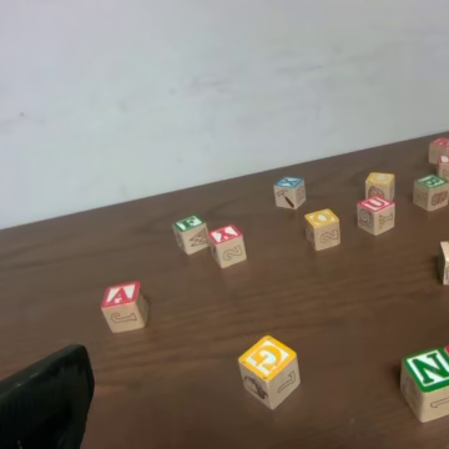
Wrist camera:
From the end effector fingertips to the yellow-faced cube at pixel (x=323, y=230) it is 33.0 cm.
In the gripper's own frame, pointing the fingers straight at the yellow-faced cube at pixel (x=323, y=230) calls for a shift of 3.8 cm right and 11.8 cm down.
